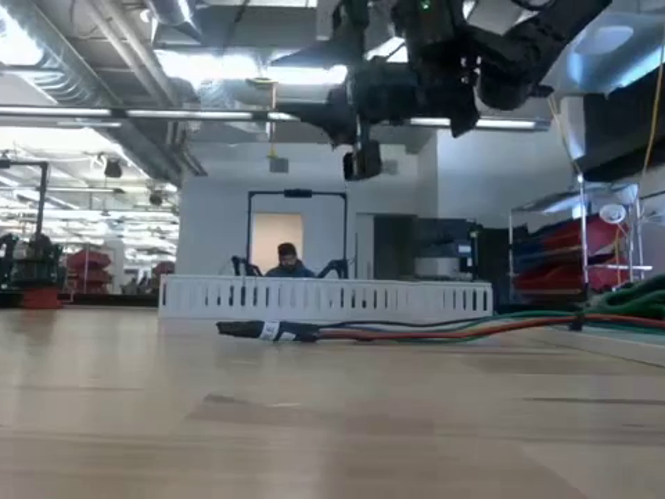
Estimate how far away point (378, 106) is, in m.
0.442
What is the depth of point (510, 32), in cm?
44.0
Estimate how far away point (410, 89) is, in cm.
44.7
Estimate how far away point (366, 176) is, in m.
0.436
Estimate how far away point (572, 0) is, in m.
0.437
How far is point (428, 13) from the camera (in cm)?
47.3
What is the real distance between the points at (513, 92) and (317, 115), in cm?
20.0
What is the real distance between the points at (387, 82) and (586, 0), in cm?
20.5
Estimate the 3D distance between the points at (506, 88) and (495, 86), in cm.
1.1
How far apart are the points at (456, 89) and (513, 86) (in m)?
0.053
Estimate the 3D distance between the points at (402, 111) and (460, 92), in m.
0.064
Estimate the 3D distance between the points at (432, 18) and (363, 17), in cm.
9.2
